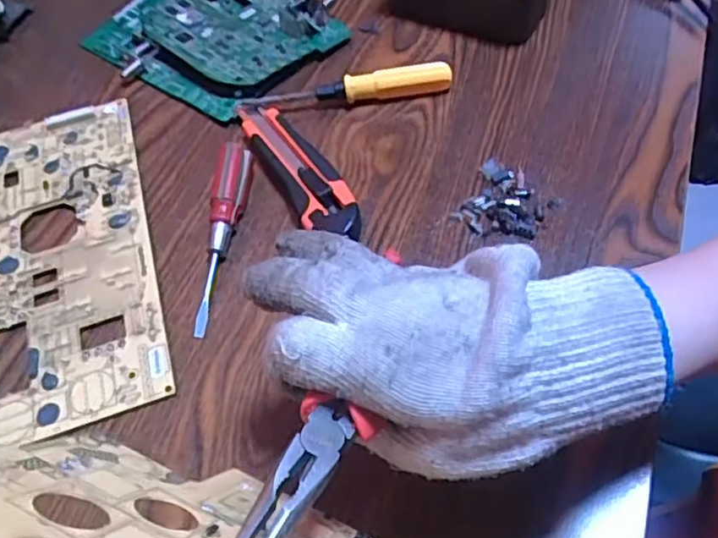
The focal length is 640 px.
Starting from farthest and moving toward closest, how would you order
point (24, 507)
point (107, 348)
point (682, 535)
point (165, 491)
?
point (682, 535) > point (107, 348) > point (165, 491) > point (24, 507)

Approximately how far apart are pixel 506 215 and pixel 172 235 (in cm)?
23.2

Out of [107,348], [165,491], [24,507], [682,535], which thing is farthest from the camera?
[682,535]

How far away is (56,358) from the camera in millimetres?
413

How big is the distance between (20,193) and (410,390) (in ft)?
1.28

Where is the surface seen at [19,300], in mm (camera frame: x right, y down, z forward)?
(-218, 23, 443)

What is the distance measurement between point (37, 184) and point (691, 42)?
502 millimetres

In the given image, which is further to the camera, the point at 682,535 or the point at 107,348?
the point at 682,535

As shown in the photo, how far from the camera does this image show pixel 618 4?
1.739ft

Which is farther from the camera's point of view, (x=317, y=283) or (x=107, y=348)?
(x=107, y=348)

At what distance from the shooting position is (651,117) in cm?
45.6

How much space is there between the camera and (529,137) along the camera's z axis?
0.46 m

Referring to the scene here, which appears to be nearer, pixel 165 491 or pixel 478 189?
pixel 165 491

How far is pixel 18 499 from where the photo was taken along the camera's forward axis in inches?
8.08

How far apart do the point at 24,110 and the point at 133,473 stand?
422mm

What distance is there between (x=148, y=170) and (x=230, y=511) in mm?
313

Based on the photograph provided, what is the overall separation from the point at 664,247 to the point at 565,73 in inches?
6.96

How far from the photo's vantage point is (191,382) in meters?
0.39

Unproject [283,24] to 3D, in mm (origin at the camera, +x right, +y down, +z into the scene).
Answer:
(-58, -199, 552)

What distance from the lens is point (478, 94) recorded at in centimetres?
49.5

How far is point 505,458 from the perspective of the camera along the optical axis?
225 millimetres

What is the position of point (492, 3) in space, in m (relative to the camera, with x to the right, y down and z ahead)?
(0.111, -0.212, 0.524)

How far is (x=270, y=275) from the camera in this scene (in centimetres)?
27.4
